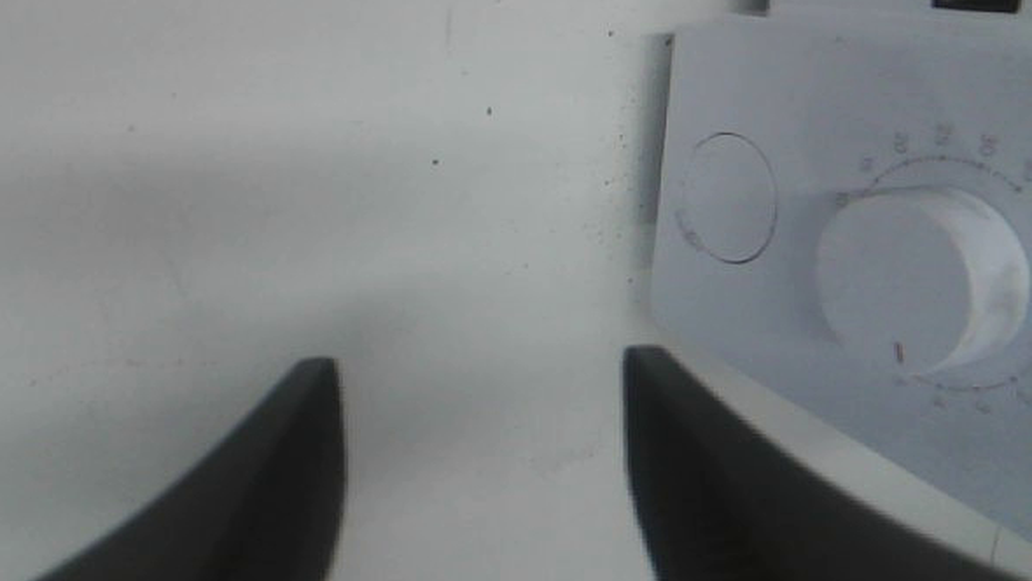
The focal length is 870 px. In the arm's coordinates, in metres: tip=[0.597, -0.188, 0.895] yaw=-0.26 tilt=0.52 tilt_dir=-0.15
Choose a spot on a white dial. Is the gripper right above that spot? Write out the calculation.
White dial: pixel (926, 287)
Going straight down, the gripper lands at: (234, 206)
Error right in the image: about 0.097 m
Error up in the image: about 0.005 m, ignoring height (the point only appears below the landing spot because of the viewpoint)
Image right, in the arm's axes = (cos(yaw), sin(yaw)) = (cos(-0.26), sin(-0.26)) = (0.966, -0.257)
Image up, in the arm's axes = (-sin(yaw), cos(yaw)) = (0.257, 0.966)
Move = error right * image right + error up * image up = 0.097 * (0.966, -0.257) + 0.005 * (0.257, 0.966) = (0.095, -0.020) m
New position = tip + move = (0.597, -0.188) + (0.095, -0.020) = (0.692, -0.208) m
Distance to move = sqrt(0.095^2 + (-0.020)^2) = 0.097 m
Lined up (within 0.02 m)? 0.097 >= 0.02, so no
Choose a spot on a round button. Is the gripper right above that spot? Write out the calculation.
Round button: pixel (730, 195)
Going straight down, the gripper lands at: (234, 206)
Error right in the image: about 0.117 m
Error up in the image: about 0.000 m
Image right, in the arm's axes = (cos(yaw), sin(yaw)) = (cos(-0.26), sin(-0.26)) = (0.966, -0.257)
Image up, in the arm's axes = (-sin(yaw), cos(yaw)) = (0.257, 0.966)
Move = error right * image right + error up * image up = 0.117 * (0.966, -0.257) + 0.000 * (0.257, 0.966) = (0.113, -0.030) m
New position = tip + move = (0.597, -0.188) + (0.113, -0.030) = (0.710, -0.218) m
Distance to move = sqrt(0.113^2 + (-0.030)^2) = 0.117 m
Lined up (within 0.02 m)? 0.117 >= 0.02, so no
